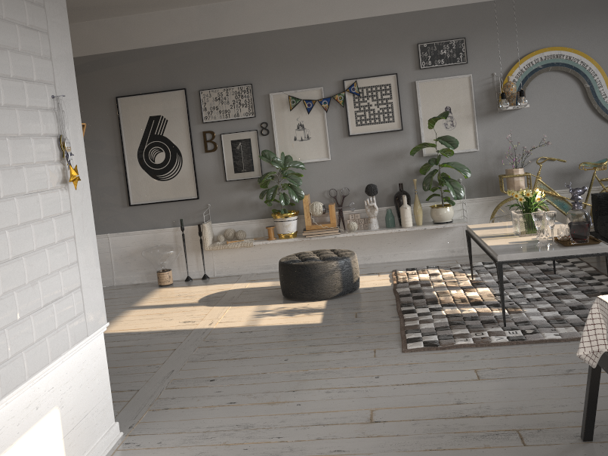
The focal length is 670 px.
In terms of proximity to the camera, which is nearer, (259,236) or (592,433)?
(592,433)

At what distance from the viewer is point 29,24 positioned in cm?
284

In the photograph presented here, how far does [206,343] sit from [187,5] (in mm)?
3912

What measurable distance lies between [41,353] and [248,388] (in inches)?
59.5

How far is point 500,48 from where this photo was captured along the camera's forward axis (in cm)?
688

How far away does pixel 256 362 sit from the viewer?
4.43 meters

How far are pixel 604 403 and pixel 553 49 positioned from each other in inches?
178

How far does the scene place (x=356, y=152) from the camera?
7178 millimetres

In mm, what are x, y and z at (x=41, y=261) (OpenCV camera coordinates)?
(-1106, 142, 2804)

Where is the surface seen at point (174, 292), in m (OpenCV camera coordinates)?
(-1.34, 0.66, 6.90)

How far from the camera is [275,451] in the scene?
10.4 ft

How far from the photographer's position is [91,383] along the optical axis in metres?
3.25

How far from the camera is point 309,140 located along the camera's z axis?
7.19 metres

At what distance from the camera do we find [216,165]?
7349 mm

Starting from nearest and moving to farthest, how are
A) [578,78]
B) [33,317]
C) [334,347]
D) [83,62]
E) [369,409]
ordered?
[33,317], [369,409], [334,347], [578,78], [83,62]

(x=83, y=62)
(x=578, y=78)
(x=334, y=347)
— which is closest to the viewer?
(x=334, y=347)

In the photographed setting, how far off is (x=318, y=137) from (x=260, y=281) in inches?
65.4

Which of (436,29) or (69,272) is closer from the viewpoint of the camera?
(69,272)

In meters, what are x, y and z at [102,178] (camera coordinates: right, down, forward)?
(-2.29, -0.56, 7.50)

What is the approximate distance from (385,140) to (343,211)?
888 millimetres

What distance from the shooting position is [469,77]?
6930mm

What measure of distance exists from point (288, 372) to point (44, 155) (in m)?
2.06

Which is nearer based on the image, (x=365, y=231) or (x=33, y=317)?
(x=33, y=317)
